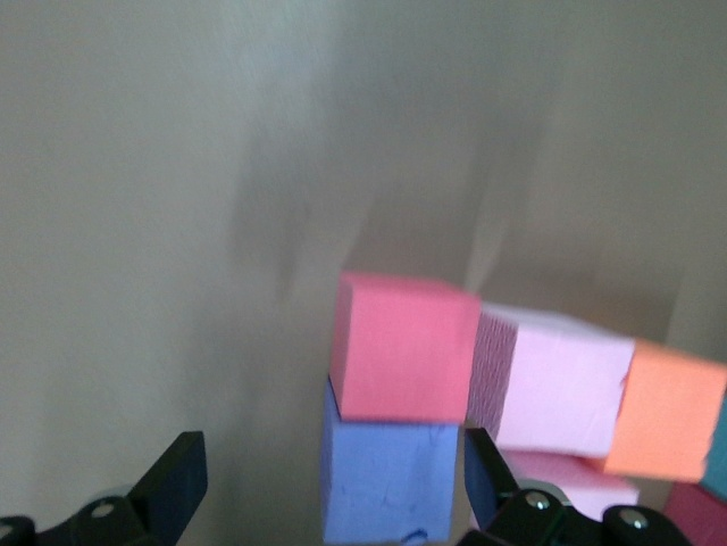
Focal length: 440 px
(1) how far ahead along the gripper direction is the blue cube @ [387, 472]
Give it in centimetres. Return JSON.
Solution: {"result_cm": 2.5}
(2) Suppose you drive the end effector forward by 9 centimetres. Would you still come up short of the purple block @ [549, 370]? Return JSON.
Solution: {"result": false}
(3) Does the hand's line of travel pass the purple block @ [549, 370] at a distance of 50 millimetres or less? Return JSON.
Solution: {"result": false}
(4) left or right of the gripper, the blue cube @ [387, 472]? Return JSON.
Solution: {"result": "right"}
